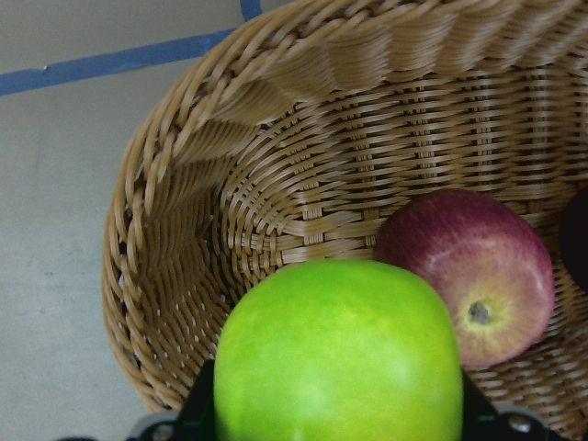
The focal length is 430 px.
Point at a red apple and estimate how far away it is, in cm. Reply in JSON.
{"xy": [482, 257], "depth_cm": 17.4}
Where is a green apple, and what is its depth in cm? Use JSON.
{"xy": [337, 349], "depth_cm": 11.9}
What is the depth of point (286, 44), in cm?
15.0
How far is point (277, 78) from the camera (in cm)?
17.1
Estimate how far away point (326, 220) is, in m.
0.23
